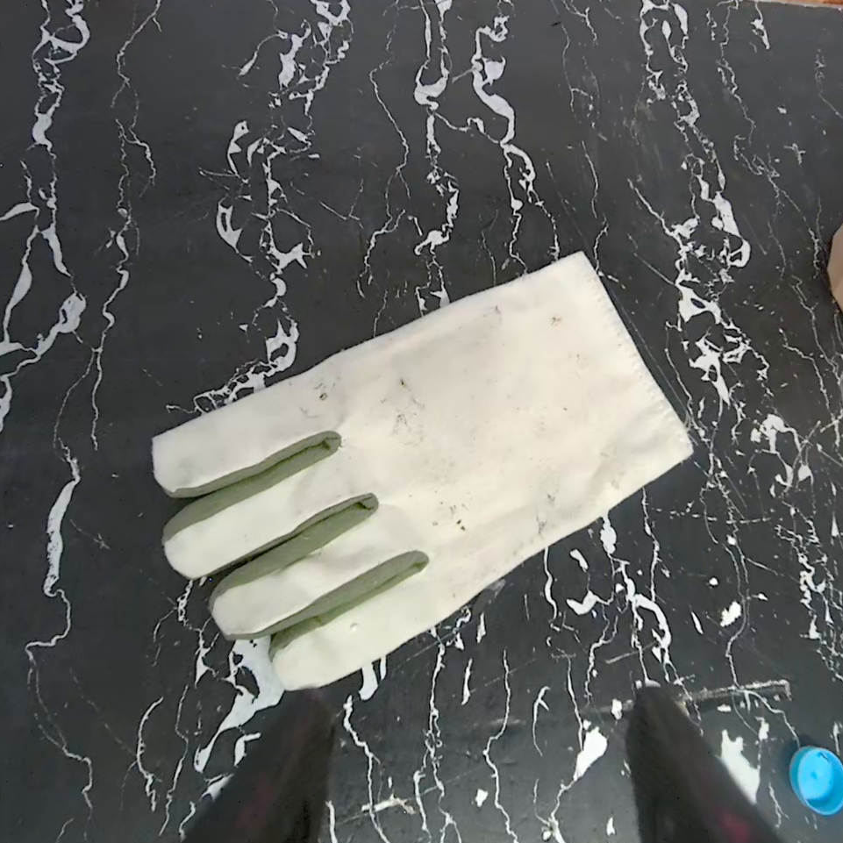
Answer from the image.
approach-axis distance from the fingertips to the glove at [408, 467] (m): 0.185
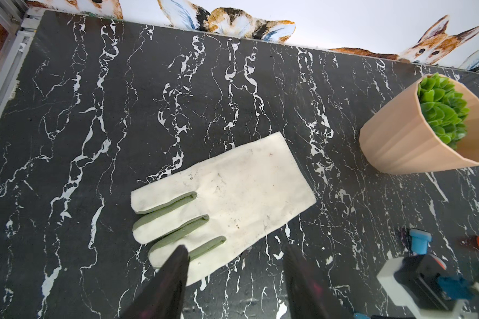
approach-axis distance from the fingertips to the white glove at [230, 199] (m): 0.149
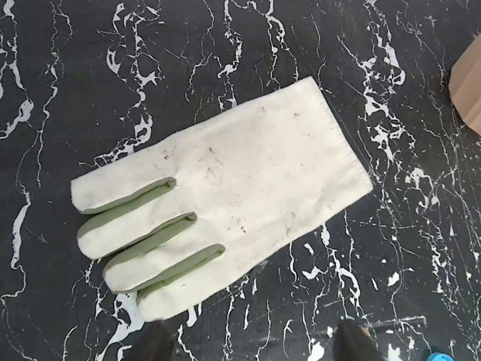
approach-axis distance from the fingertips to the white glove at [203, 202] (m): 0.177
